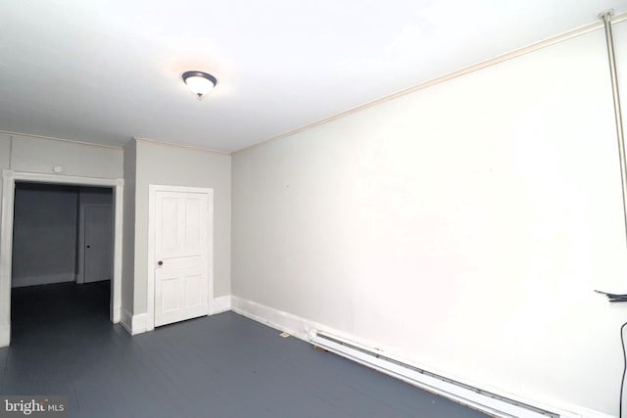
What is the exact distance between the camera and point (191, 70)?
2275mm

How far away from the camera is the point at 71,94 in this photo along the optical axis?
8.63 feet

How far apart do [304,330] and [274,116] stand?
2.64 metres

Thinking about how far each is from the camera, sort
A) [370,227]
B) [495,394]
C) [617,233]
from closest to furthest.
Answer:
1. [617,233]
2. [495,394]
3. [370,227]

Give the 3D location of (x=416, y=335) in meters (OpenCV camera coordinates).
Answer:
(0.94, 1.15, 2.60)

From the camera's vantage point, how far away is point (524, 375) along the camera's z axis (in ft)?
6.72

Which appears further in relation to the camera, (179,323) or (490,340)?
(179,323)

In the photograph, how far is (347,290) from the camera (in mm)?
3160

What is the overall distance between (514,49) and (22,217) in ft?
32.7

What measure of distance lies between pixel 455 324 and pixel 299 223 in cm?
206

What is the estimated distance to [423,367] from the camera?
250 centimetres

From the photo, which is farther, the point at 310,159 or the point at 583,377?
the point at 310,159

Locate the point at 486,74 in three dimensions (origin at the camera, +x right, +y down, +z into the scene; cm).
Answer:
(136, -105, 224)

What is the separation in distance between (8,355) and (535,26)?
5805mm

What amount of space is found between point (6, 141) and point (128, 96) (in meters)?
2.30

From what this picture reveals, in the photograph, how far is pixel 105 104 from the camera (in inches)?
112

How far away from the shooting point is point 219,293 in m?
4.79

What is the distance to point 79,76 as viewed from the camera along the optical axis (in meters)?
2.32

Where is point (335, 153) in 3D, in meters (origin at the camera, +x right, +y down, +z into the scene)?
(0.26, -0.65, 3.31)

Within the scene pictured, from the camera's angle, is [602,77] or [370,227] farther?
[370,227]

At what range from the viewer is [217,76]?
238 centimetres

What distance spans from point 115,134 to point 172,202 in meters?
1.15

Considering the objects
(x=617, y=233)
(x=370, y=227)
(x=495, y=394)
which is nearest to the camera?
(x=617, y=233)
